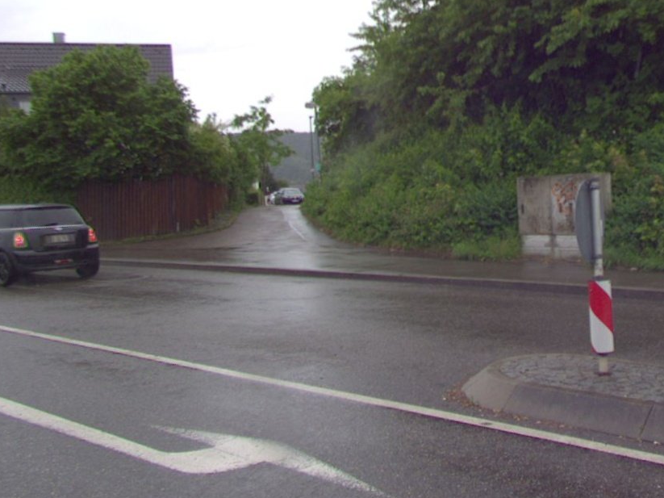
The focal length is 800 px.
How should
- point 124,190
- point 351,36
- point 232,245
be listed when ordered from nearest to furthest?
point 232,245, point 124,190, point 351,36

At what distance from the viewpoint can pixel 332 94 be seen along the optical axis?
34.5 metres

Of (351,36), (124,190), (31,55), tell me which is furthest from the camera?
(31,55)

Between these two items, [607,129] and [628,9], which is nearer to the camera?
[628,9]

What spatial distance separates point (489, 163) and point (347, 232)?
452cm

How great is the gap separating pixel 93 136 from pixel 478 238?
11.8m

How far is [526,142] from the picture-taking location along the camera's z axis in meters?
16.4

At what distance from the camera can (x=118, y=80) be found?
23810 mm

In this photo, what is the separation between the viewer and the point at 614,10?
15.3 metres

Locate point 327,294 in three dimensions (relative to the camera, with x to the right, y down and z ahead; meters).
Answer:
(-0.03, 0.65, 12.52)

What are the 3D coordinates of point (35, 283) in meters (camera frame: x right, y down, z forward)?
(-4.87, 0.53, 14.76)

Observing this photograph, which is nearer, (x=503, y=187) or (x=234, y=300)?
(x=234, y=300)

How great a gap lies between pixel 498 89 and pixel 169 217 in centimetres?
1066

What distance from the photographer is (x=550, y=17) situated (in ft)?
51.5

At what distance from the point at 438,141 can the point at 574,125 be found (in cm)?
321

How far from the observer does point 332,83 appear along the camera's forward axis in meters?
34.2

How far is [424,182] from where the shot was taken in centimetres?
1930

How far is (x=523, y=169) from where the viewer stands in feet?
54.8

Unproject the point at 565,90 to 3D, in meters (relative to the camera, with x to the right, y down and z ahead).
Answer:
(5.33, -3.52, 17.73)

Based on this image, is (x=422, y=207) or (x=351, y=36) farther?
(x=351, y=36)

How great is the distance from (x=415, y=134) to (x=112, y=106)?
8585mm

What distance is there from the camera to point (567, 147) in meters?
16.5

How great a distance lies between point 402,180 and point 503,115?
4.19 metres
